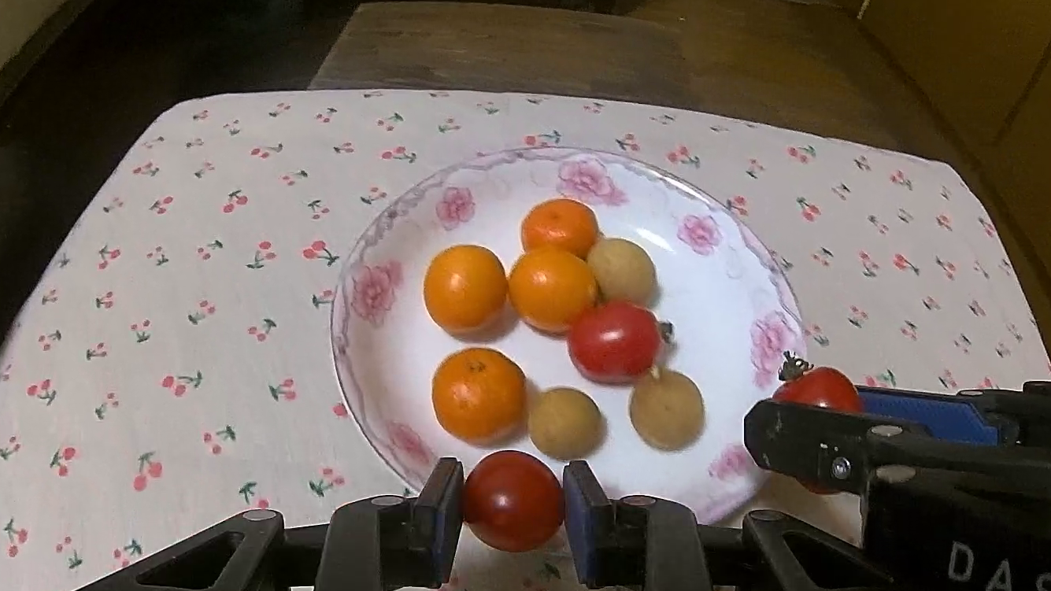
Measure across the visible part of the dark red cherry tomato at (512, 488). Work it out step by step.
Real size ~ 2.6 cm
Edge pixels: (512, 450), (512, 552)
Apparent size = 552 - 450 = 102 px
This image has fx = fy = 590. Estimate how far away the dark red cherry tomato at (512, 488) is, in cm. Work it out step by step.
Depth = focal length * real size / apparent size = 590 * 2.6 / 102 = 15.0 cm
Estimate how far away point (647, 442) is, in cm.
21.7
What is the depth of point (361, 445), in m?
0.222
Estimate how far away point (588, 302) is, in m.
0.233
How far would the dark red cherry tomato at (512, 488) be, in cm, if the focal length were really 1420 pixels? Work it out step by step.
Depth = focal length * real size / apparent size = 1420 * 2.6 / 102 = 36.2 cm
